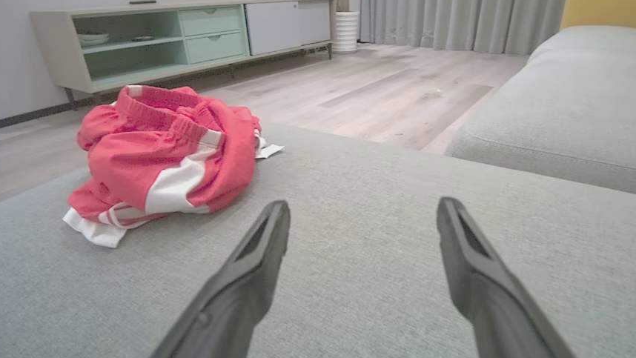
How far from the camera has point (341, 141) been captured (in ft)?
1.73

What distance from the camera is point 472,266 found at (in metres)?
0.08

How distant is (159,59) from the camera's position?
7.193ft

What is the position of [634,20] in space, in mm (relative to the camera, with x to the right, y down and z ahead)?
(1956, -989, 2014)

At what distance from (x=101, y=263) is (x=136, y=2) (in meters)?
2.39

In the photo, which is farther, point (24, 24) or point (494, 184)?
point (24, 24)

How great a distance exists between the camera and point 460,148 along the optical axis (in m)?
0.64

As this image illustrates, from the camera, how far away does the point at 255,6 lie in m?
2.44

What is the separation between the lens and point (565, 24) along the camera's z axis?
2319 mm

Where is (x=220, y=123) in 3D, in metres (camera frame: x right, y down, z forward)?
(-0.106, -0.061, 0.414)

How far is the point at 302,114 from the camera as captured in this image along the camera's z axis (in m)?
1.89

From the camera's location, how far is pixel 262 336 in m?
0.23

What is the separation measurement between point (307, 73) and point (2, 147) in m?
1.84

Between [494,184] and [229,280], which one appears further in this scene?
[494,184]

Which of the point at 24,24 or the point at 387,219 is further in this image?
the point at 24,24

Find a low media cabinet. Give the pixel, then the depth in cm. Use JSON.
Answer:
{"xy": [179, 36], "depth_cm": 215.0}

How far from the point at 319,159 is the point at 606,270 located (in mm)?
311

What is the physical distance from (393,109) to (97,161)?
67.20 inches
